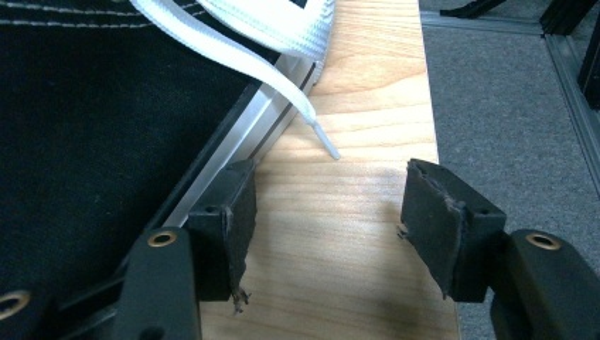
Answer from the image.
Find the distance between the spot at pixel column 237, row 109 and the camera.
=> 3.7 inches
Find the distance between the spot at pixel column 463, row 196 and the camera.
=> 2.8 inches
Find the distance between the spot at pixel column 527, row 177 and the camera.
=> 31.5 inches
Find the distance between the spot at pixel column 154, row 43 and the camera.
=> 3.0 inches
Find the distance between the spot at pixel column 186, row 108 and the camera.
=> 3.2 inches
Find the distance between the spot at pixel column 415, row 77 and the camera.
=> 5.7 inches
